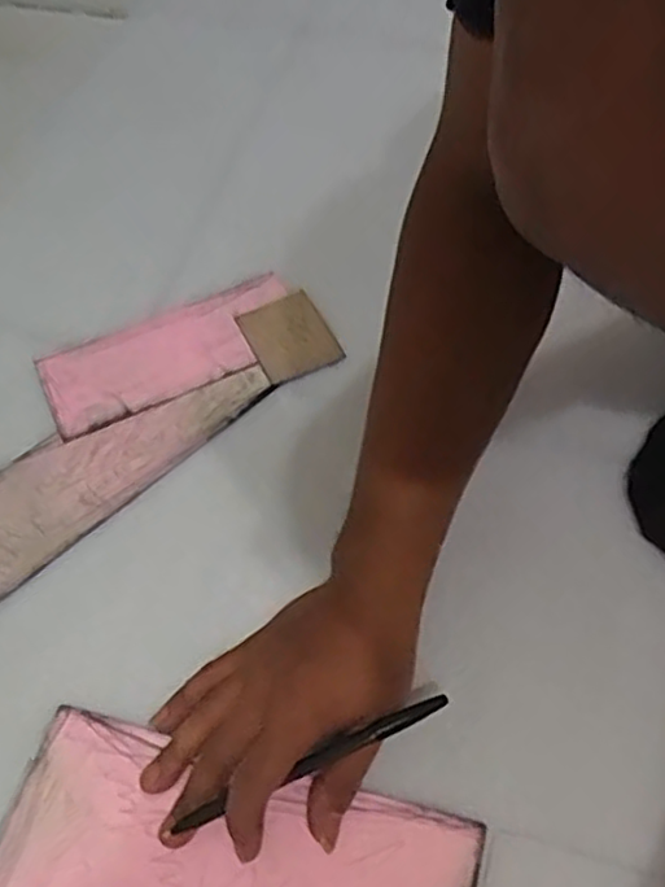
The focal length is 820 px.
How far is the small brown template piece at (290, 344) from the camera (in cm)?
58.6
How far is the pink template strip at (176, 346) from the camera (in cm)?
58.7
